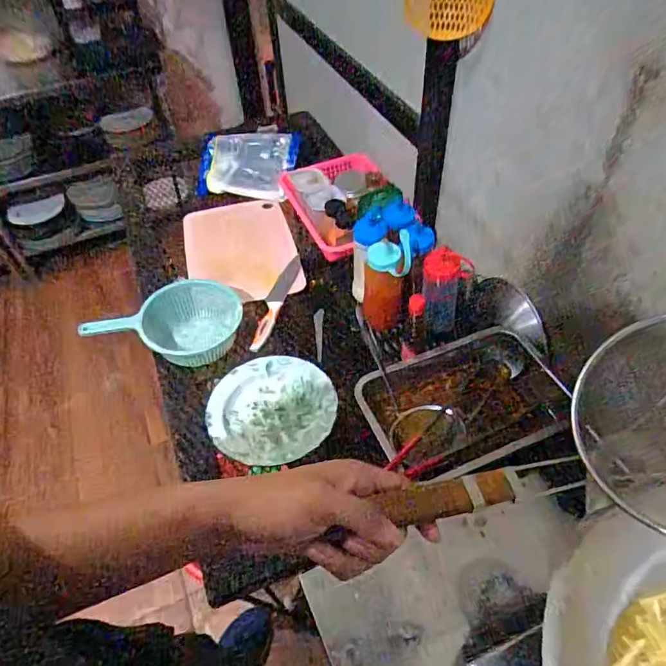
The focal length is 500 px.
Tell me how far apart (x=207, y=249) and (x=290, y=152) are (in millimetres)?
339

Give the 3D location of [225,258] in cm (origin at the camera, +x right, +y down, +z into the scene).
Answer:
(-29.5, -20.7, 136.9)

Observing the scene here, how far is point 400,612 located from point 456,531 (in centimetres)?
13.5

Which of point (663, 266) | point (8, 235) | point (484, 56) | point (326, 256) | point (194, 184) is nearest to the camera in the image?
point (663, 266)

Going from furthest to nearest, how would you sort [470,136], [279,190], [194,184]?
[194,184], [279,190], [470,136]

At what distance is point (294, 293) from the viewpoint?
1013mm

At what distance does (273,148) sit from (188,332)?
56.2cm

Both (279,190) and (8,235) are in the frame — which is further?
(8,235)

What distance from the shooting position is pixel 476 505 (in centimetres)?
38.3

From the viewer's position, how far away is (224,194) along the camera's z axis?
1.257 m

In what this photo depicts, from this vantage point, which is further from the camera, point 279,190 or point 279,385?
point 279,190

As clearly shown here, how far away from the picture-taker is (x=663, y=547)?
1.846 ft

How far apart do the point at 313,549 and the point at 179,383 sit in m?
0.638

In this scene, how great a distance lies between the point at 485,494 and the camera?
38.7 centimetres

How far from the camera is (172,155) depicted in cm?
126.9

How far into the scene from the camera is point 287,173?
45.66 inches

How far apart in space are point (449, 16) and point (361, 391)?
1.971 feet

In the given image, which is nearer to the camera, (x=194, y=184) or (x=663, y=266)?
(x=663, y=266)

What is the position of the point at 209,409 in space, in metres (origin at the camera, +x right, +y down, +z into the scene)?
(-0.201, 0.125, 0.805)

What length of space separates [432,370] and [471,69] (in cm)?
48.7

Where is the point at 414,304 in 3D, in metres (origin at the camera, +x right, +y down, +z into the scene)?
(0.133, -0.046, 0.803)

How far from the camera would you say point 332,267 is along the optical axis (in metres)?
1.010

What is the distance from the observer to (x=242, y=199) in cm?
123.6
